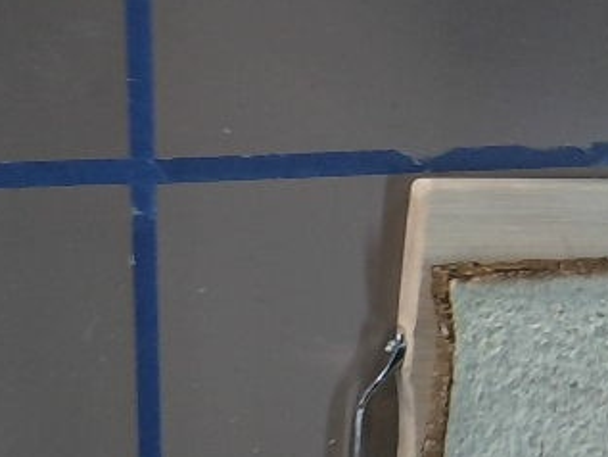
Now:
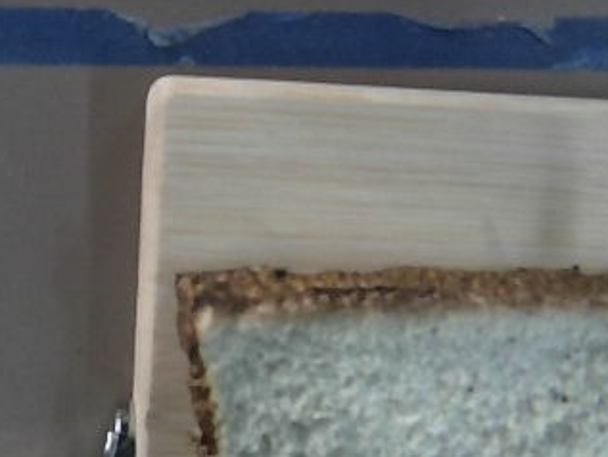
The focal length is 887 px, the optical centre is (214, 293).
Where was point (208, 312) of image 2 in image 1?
[453, 281]
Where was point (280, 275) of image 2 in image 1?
[476, 264]
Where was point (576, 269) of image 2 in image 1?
[605, 257]
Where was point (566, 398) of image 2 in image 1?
[603, 315]
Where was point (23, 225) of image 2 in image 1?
[353, 246]
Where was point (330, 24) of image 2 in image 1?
[491, 150]
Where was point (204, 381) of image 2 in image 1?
[450, 311]
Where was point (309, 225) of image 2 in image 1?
[485, 242]
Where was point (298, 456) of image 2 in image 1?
[488, 343]
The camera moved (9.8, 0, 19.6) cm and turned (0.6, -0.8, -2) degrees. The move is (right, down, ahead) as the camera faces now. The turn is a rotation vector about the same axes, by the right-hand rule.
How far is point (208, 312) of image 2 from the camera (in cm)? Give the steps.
Same point in image 1: (453, 281)
Lens distortion: small
Corrected for the turn = (453, 281) rotated by (-0.6, 0.8, 2) degrees = (466, 299)
Shift in x = 466 - 208 = 258 px
Pixels from centre = 466 - 214 = 252 px
Depth = (focal length * move right - pixels from centre * move ahead) / shift = (887 * 9.8 - 252 * 19.6) / 258 = (8692.6 - 4939.2) / 258 = 3753.4 / 258 = 14.5 cm
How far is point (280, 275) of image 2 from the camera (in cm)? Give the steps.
Same point in image 1: (476, 264)
Lens distortion: small
Corrected for the turn = (476, 264) rotated by (-0.6, 0.8, 2) degrees = (490, 283)
Shift in x = 490 - 280 = 210 px
Pixels from centre = 490 - 214 = 276 px
Depth = (focal length * move right - pixels from centre * move ahead) / shift = (887 * 9.8 - 276 * 19.6) / 210 = (8692.6 - 5409.6) / 210 = 3283 / 210 = 15.6 cm
